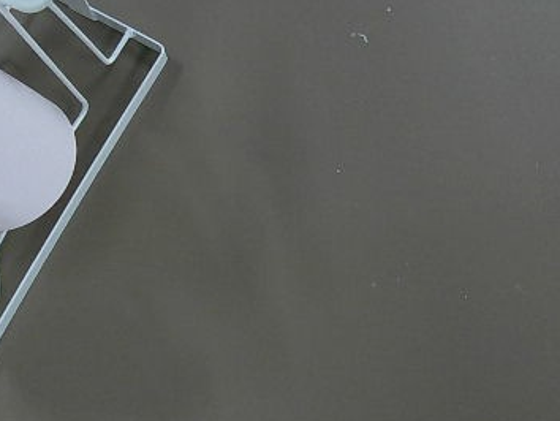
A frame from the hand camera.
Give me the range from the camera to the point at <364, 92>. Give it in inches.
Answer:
18.5 in.
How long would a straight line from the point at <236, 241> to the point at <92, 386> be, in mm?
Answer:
120 mm.
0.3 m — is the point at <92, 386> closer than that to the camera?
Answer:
No.
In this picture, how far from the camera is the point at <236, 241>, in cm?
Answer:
45.0 cm.
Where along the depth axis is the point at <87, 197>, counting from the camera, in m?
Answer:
0.453 m.
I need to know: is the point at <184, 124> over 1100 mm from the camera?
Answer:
No.
